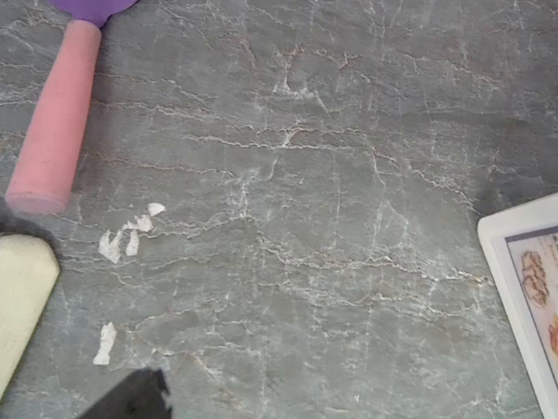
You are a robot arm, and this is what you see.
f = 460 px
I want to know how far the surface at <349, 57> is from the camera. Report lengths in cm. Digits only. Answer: 27.7
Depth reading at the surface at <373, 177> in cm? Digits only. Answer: 27.0
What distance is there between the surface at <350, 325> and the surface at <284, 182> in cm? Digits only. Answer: 8.3
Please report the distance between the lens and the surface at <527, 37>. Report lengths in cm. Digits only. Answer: 26.4
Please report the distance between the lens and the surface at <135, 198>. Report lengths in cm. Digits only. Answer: 28.6
